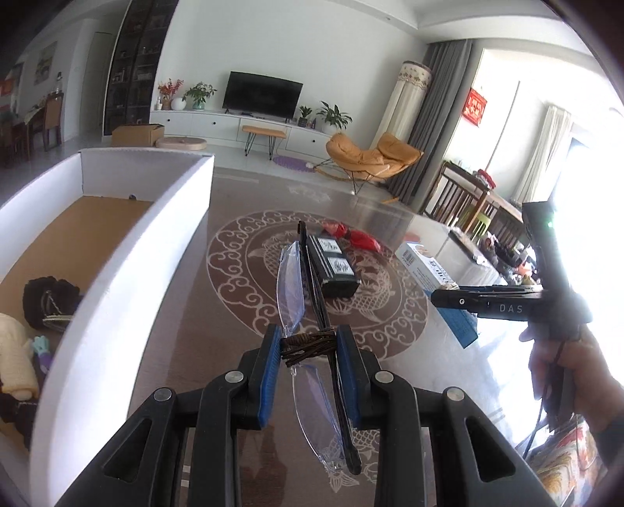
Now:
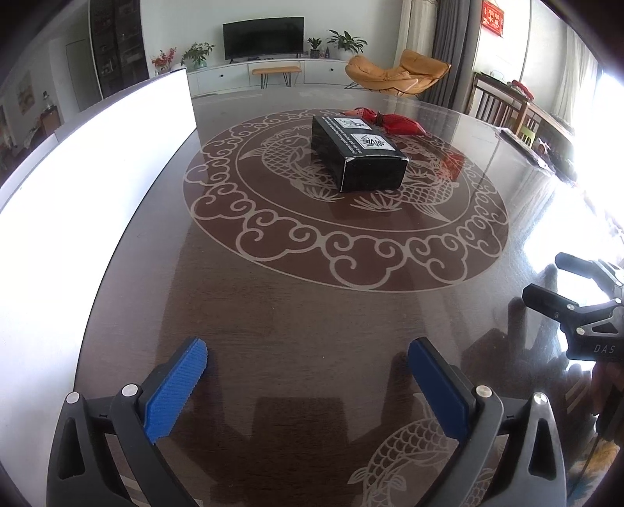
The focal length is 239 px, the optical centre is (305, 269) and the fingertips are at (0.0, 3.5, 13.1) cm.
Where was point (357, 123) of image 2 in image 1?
[332, 245]
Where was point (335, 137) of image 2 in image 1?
[317, 260]
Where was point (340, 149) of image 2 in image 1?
[319, 272]
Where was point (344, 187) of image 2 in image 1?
[317, 295]
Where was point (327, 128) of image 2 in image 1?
[312, 249]
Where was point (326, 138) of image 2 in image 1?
[310, 257]
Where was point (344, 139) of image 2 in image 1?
[323, 262]
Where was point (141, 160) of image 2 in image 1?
[181, 240]
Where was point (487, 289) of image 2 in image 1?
[398, 364]
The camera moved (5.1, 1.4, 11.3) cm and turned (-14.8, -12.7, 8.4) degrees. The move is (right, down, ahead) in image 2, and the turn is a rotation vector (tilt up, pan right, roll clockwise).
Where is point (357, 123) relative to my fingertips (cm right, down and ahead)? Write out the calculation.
Same point in image 1: (332, 245)
Lens distortion: too large to triangulate
Depth ≈ 20.5 cm
Right of the camera ≈ 5.2 cm
Down from the camera ≈ -14.8 cm
Offset = (right, down, depth) - fingertips = (5.2, -14.8, 20.5) - (0.0, 3.5, 13.1) = (5.2, -18.3, 7.4) cm
Between the fingers? no
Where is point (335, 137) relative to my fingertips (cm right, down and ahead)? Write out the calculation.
Same point in image 1: (317, 260)
Lens distortion: too large to triangulate
Depth ≈ 18.0 cm
Right of the camera ≈ 2.5 cm
Down from the camera ≈ -11.2 cm
Offset = (right, down, depth) - fingertips = (2.5, -11.2, 18.0) - (0.0, 3.5, 13.1) = (2.5, -14.7, 4.9) cm
Between the fingers? no
